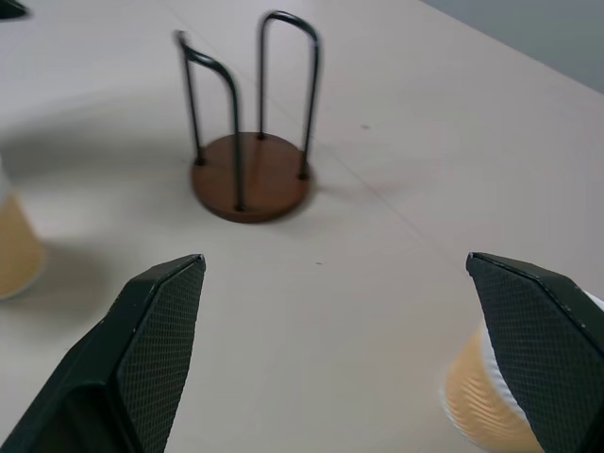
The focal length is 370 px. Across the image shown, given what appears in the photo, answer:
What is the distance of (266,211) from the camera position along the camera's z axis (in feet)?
0.973

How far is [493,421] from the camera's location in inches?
7.38

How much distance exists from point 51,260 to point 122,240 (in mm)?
47

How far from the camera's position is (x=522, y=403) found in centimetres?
7.8

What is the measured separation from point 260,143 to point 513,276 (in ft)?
0.962

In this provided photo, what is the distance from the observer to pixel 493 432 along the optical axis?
0.641ft

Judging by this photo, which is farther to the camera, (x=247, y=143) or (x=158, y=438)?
(x=247, y=143)

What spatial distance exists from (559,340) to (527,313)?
1.0 centimetres

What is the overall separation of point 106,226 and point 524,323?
280 mm

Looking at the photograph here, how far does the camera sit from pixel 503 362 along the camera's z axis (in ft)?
0.282

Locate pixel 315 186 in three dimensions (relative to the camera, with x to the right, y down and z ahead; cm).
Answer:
(1.6, -3.6, 33.2)

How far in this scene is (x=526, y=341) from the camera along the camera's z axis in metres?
0.077

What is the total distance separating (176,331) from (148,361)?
1.4cm

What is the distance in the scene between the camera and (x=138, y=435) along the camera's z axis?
0.061m

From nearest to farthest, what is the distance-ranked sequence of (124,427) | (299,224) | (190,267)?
(124,427) < (190,267) < (299,224)

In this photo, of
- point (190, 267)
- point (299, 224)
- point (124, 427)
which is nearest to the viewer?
point (124, 427)

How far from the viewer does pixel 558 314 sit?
68 mm

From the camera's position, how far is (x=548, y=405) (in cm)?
7.0

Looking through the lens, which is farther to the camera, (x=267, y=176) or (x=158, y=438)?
(x=267, y=176)

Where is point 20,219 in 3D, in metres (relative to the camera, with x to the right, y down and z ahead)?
(-0.171, -0.005, 0.226)

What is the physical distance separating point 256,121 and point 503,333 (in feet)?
1.090

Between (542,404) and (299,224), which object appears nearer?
(542,404)

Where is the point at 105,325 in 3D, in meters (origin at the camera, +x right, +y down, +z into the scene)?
(-0.034, 0.017, 0.065)
